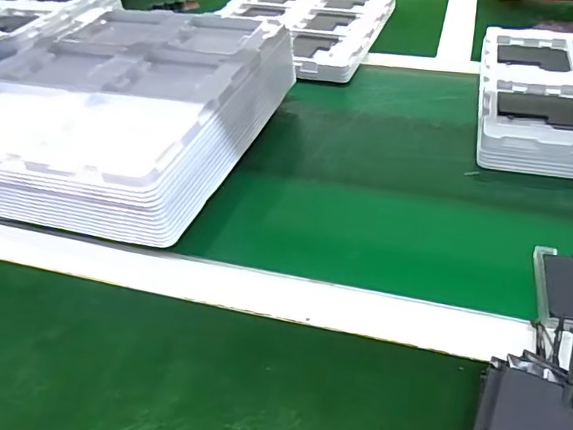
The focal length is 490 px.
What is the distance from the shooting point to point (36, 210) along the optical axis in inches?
18.29

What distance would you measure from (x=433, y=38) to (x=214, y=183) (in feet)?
1.518

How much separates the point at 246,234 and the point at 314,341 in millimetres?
198

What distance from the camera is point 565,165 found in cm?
46.6

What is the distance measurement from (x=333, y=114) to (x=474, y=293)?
27.4 cm

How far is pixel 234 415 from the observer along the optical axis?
34.4cm

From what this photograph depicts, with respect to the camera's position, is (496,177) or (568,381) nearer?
(568,381)

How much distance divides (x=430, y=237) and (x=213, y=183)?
0.241 meters

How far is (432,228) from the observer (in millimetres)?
528

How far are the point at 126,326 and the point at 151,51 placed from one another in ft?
1.010

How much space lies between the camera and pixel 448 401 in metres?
0.325

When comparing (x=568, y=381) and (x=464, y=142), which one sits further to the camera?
(x=464, y=142)

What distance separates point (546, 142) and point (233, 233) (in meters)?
0.340

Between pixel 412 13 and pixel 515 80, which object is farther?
pixel 412 13

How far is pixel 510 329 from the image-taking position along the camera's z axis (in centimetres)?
35.7

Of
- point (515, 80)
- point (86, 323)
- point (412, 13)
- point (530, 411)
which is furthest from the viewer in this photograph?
point (412, 13)

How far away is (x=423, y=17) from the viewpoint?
808 millimetres

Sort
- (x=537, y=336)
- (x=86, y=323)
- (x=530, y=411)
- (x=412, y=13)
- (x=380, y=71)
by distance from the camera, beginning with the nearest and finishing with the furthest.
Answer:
1. (x=530, y=411)
2. (x=537, y=336)
3. (x=86, y=323)
4. (x=380, y=71)
5. (x=412, y=13)

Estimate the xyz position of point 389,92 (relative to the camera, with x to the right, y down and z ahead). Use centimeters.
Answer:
(13.7, -16.2, 62.9)

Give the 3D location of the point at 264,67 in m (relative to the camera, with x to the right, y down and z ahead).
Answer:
(-0.023, -0.160, 0.529)

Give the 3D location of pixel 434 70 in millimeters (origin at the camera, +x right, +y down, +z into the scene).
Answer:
(209, -204, 662)

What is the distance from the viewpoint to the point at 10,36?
0.727 metres

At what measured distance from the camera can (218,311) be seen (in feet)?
1.326
